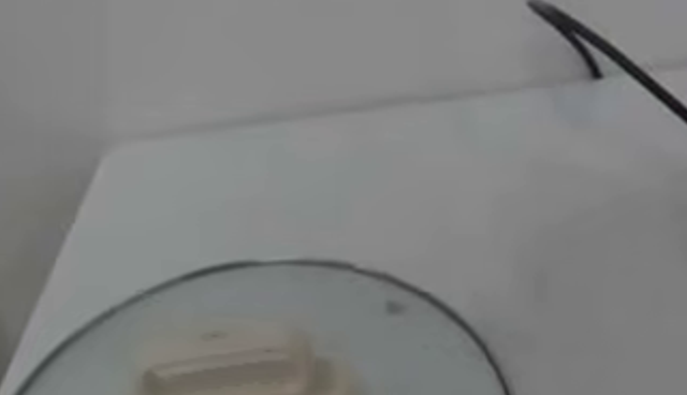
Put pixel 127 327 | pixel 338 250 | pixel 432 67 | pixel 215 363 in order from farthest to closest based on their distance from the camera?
pixel 432 67 > pixel 338 250 > pixel 127 327 > pixel 215 363

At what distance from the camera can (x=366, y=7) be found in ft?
2.018

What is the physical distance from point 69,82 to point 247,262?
27.4 cm

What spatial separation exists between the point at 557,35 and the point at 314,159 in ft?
0.788

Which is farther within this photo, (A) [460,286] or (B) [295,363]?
(A) [460,286]

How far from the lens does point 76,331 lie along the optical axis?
429 mm

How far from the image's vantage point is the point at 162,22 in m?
0.604

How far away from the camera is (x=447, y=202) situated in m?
0.520

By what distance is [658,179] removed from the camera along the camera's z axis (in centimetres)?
52.0

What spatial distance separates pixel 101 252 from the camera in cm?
50.6

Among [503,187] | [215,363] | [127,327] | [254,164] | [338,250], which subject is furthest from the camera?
[254,164]

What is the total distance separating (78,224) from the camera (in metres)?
0.542

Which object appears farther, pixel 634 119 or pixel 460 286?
pixel 634 119

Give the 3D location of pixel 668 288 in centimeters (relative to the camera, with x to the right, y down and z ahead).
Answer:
(18.9, 5.4, 42.5)

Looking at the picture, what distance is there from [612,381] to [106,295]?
316 mm

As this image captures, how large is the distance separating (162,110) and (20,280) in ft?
0.832

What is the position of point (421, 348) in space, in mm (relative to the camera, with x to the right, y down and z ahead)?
(43, 84, 391)

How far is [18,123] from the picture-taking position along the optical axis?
633mm

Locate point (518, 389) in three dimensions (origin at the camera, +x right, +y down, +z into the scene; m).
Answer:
(0.091, 0.101, 0.370)

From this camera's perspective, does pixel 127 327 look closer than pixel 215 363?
No

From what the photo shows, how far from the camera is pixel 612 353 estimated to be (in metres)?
0.386

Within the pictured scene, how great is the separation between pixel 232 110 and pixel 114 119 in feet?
0.356

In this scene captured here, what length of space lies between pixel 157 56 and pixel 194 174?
4.44 inches
